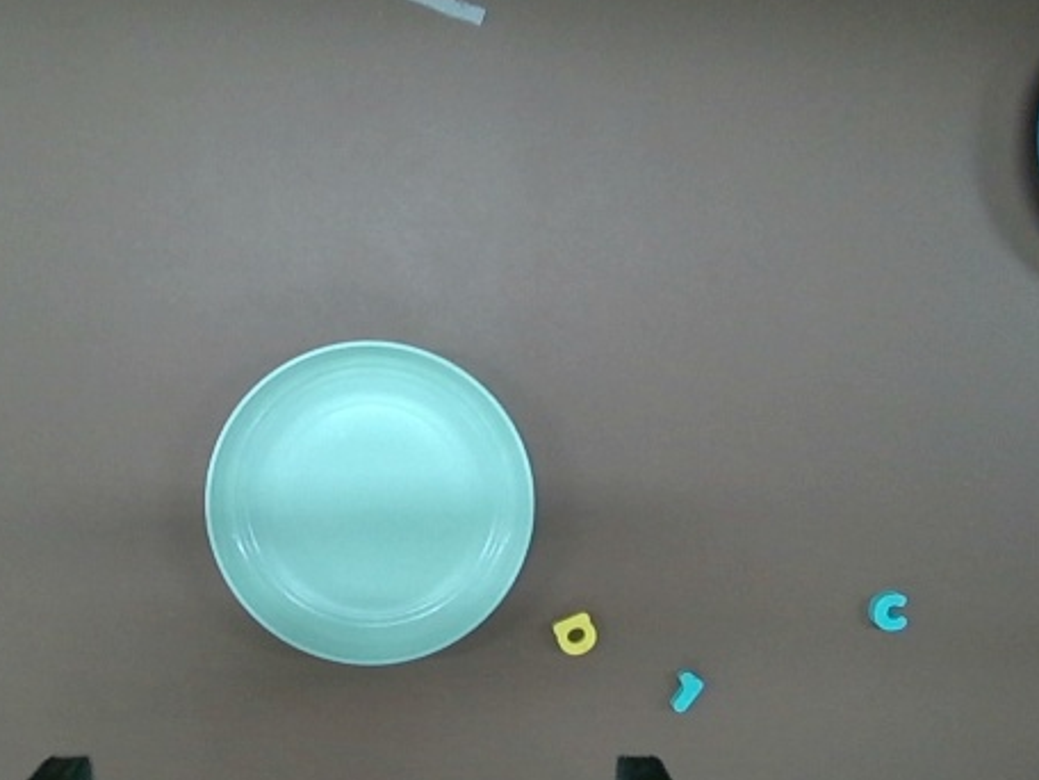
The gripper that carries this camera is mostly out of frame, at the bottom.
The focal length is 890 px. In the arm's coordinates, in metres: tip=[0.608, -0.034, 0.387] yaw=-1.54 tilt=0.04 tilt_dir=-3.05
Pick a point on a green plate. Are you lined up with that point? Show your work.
Green plate: pixel (367, 470)
Where the gripper would land: (395, 459)
Gap right in the image ≈ -0.017 m
Gap up in the image ≈ -0.006 m
Image right, in the arm's axes = (cos(yaw), sin(yaw)) = (cos(-1.54), sin(-1.54)) = (0.031, -1.000)
Image up, in the arm's axes = (-sin(yaw), cos(yaw)) = (1.000, 0.031)
Move = gap right · image right + gap up · image up = -0.017 · (0.031, -1.000) + (-0.006) · (1.000, 0.031) = (-0.007, 0.017) m
New position = tip + move = (0.608, -0.034) + (-0.007, 0.017) = (0.601, -0.017) m
Distance to move = √((-0.007)² + 0.017²) = 0.018 m
Lined up (within 0.02 m)? 0.018 < 0.02, so yes
